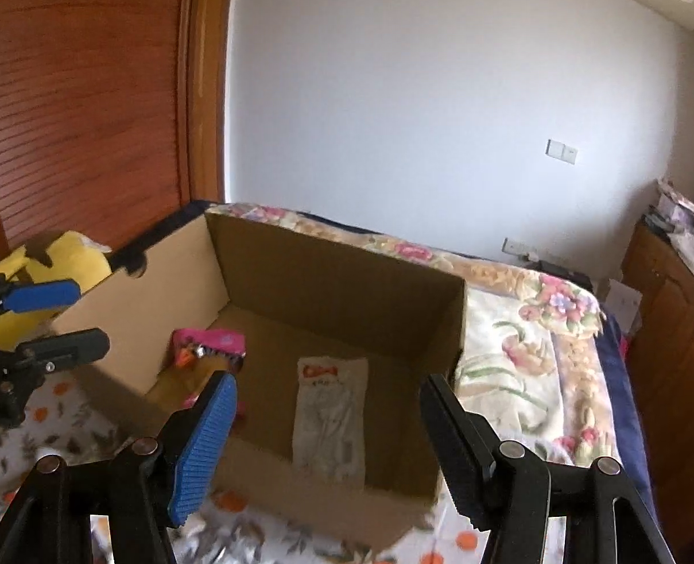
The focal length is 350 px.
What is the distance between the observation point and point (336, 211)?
2115 millimetres

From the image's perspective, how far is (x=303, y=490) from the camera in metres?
0.173

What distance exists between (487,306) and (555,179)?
109.7cm

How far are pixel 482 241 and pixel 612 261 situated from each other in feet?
2.747

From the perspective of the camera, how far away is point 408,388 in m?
0.366

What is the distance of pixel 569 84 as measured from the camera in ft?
4.274

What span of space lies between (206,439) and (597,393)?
938 millimetres

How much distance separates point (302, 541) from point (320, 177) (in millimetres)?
1991

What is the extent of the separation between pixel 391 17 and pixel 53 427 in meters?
1.985

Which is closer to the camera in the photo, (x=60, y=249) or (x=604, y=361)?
(x=60, y=249)

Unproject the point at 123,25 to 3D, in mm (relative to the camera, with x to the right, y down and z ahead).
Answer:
(-575, -684, 604)

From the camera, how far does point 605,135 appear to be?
1350 millimetres

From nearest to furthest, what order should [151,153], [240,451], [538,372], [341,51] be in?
[240,451]
[538,372]
[151,153]
[341,51]

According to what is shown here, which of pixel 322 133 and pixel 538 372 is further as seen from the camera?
pixel 322 133

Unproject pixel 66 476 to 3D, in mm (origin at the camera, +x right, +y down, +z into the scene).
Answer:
(-65, 46, 53)

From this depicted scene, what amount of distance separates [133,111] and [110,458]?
0.921 metres

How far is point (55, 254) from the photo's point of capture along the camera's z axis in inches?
19.94

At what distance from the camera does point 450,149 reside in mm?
1707

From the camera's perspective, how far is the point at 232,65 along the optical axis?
1.798 meters

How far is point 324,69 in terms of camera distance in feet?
5.517

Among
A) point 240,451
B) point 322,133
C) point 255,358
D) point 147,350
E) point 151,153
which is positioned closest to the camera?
point 240,451

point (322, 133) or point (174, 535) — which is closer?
point (174, 535)

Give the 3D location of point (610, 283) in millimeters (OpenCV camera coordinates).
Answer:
(1373, 3, 1463)
